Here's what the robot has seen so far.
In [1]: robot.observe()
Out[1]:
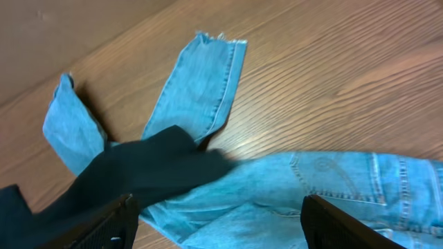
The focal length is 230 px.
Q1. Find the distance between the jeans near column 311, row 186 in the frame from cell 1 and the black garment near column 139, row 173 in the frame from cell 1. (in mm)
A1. Estimated: 317 millimetres.

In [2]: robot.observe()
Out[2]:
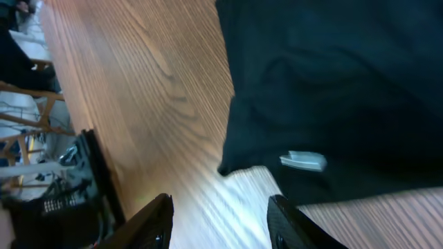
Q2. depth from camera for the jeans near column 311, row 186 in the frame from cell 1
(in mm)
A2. The camera is 397 millimetres from the jeans near column 311, row 186 in the frame from cell 1.

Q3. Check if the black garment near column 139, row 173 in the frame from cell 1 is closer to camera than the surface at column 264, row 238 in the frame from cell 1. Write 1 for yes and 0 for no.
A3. 0

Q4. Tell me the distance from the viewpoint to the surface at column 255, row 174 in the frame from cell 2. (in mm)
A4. Around 231 millimetres.

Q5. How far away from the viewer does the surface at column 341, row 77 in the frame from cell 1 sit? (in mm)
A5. Estimated at 438 millimetres.

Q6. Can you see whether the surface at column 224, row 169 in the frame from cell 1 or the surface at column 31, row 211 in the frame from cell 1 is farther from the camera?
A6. The surface at column 31, row 211 in the frame from cell 1 is the farther one.

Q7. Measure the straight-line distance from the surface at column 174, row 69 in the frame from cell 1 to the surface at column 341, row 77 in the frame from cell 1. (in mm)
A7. roughly 344 millimetres

